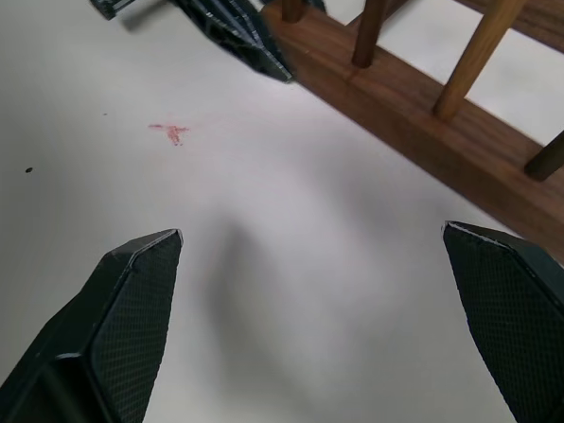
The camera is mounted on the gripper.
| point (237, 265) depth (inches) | 5.5 |
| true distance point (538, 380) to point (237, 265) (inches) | 3.9 |
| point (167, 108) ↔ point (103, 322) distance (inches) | 5.3 |
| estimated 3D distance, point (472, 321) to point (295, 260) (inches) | 2.7 |
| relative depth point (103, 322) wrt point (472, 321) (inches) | -1.1 |
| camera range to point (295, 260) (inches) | 5.6 |
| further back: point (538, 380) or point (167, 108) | point (167, 108) |
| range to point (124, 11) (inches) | 7.9 |
